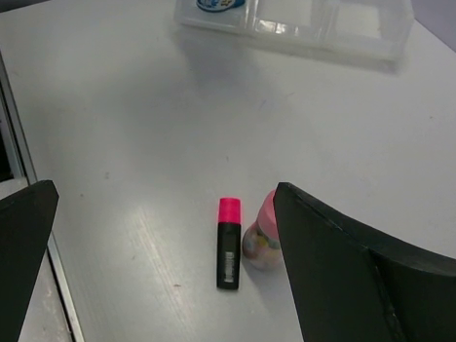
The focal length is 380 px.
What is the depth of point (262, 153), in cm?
51.6
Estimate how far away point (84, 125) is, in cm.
53.7
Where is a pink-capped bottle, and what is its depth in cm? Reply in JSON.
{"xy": [261, 241], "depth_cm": 37.6}
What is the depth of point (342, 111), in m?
0.559
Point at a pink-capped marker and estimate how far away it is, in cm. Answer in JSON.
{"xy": [229, 221], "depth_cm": 44.2}
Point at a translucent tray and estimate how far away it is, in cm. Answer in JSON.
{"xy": [371, 17], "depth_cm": 68.2}
